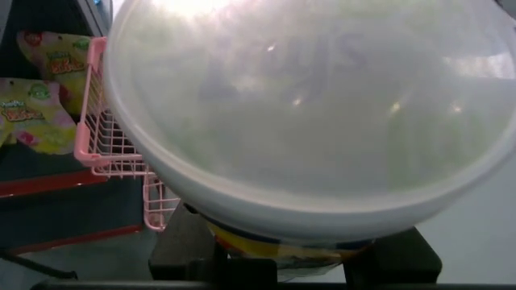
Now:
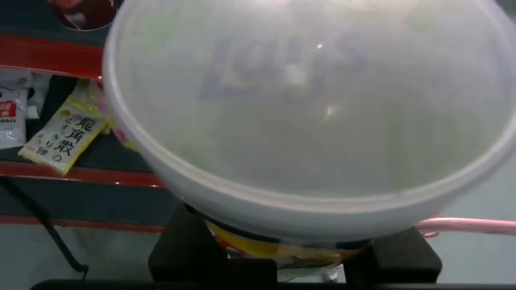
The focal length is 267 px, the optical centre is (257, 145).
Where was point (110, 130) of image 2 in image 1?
[19, 140]
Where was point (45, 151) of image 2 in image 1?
out of view
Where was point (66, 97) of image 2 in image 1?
out of view
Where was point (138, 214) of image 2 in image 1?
[86, 223]
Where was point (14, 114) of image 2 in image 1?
out of view
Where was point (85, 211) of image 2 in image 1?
[26, 235]
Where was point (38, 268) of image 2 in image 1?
out of view
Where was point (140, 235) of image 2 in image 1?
[96, 244]
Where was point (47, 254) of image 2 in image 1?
out of view
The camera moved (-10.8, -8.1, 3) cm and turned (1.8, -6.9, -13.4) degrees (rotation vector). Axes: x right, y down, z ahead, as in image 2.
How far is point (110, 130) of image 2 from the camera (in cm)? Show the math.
Match in image 1: (19, 140)
Lens distortion: small
Corrected for the turn = (19, 140) rotated by (-1.8, 6.9, 13.4) degrees = (77, 102)
Shift in x = 77 - 110 = -33 px
Pixels from centre = 77 - 257 = -180 px
Depth = (focal length × move right - pixels from centre × move ahead) / shift = (267 × (-10.8) - (-180) × 3) / (-33) = (-2883.6 - (-540)) / (-33) = -2343.6 / (-33) = 71.0 cm
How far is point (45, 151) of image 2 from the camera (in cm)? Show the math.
Match in image 1: out of view, so can't triangulate
Depth by eye ≈ 62.9 cm
